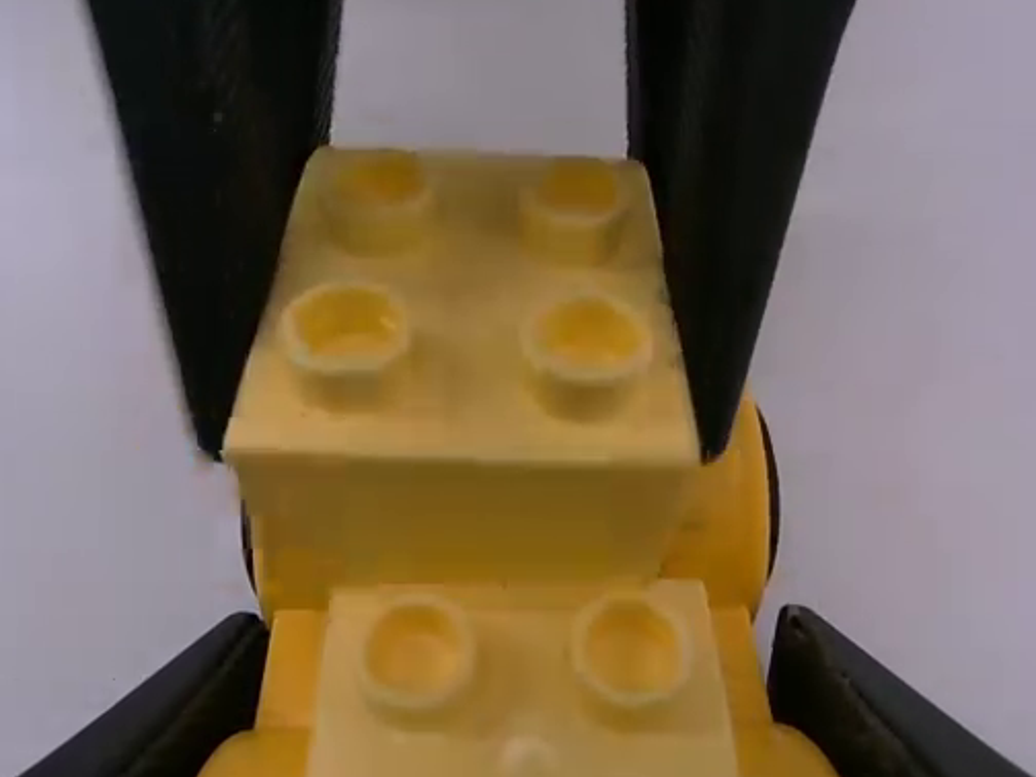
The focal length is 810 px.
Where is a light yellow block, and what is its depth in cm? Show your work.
Pixel: (539, 716)
Endpoints: (317, 713), (728, 713)
Apparent size = 728 − 317 = 411 px
Real size ≈ 3.1 cm
Distance from the camera = focal length × real size / apparent size = 810 × 3.1 / 411 = 6.1 cm
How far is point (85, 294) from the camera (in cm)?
14.2
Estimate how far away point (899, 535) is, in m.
0.121
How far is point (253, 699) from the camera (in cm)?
7.6
